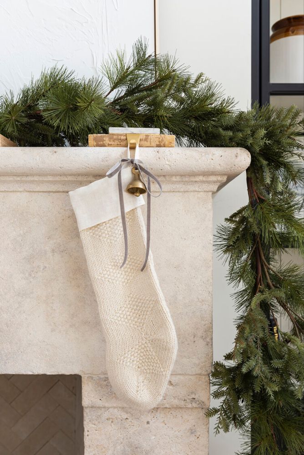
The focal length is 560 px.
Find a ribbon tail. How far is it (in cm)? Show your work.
Location: (123, 216)
Edges: (120, 169), (123, 266)
Apparent size = √((123 − 120)² + (266 − 169)²) = 97 px
Actual size ≈ 20.7 cm
Depth = focal length × actual size ÷ apparent size = 560 × 20.7 ÷ 97 = 119.5 cm
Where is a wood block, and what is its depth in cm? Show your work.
Location: (123, 142)
Edges: (88, 140), (174, 141)
Apparent size = √((174 − 88)² + (141 − 140)²) = 86 px
Actual size ≈ 19.0 cm
Depth = focal length × actual size ÷ apparent size = 560 × 19.0 ÷ 86 = 123.7 cm
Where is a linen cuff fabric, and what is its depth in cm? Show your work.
Location: (102, 200)
Edges: (75, 212), (141, 195)
Apparent size = √((141 − 75)² + (212 − 195)²) = 68 px
Actual size ≈ 14.9 cm
Depth = focal length × actual size ÷ apparent size = 560 × 14.9 ÷ 68 = 122.7 cm
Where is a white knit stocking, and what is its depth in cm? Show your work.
Location: (131, 311)
Edges: (113, 218), (151, 407)
Apparent size = √((151 − 113)² + (407 − 218)²) = 193 px
Actual size ≈ 42.0 cm
Depth = focal length × actual size ÷ apparent size = 560 × 42.0 ÷ 193 = 121.9 cm
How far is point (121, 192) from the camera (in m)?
1.18
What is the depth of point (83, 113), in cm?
124.4
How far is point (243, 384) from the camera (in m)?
1.26
